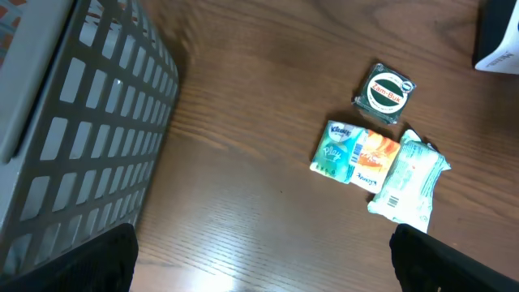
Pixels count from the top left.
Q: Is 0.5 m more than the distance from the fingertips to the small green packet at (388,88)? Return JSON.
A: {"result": true}
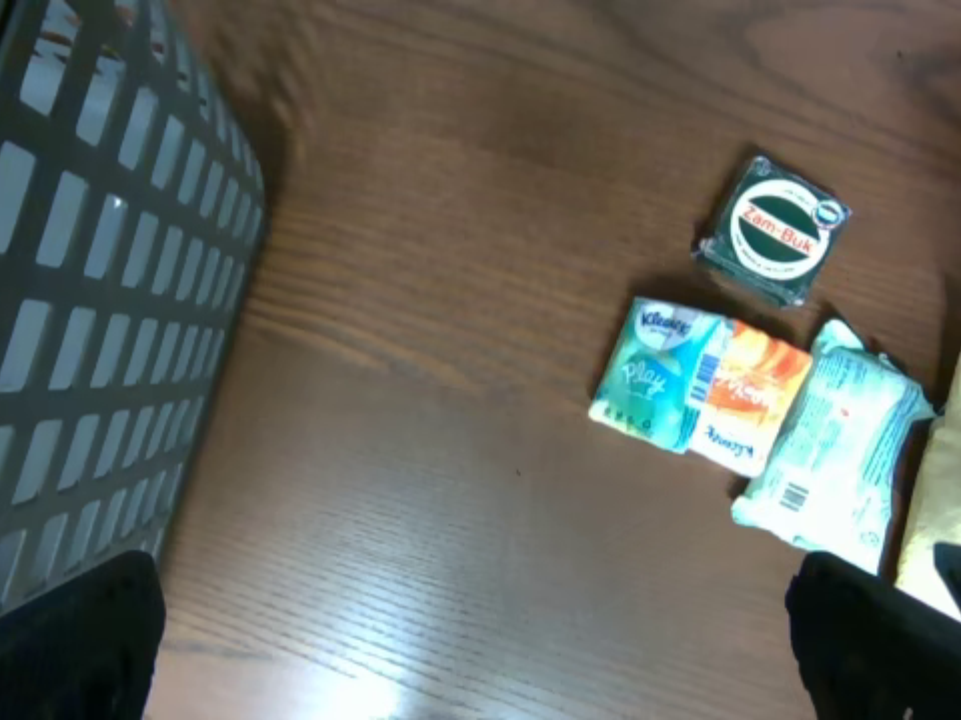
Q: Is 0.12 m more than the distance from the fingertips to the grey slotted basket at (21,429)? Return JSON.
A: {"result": false}
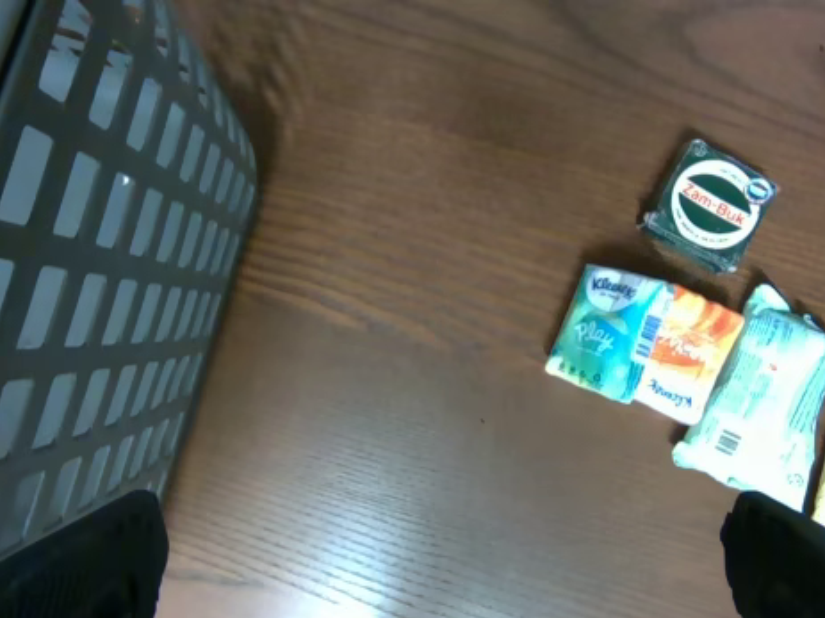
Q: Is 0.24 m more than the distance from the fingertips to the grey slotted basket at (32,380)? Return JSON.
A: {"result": true}
